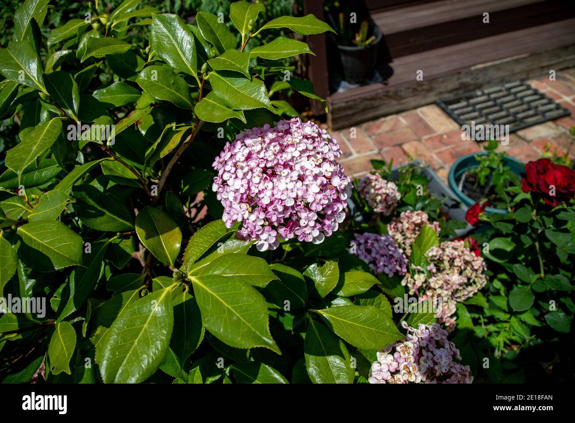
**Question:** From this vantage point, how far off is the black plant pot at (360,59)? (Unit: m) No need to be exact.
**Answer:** approximately 1.8 m

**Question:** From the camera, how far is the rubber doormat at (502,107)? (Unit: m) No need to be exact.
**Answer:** approximately 1.9 m

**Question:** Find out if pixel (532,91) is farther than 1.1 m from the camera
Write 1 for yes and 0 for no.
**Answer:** 1

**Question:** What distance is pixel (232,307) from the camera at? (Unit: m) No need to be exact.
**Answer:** approximately 0.7 m

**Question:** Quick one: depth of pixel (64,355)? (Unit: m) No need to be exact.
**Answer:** approximately 0.7 m

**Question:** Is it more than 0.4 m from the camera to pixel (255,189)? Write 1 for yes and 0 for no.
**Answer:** 1

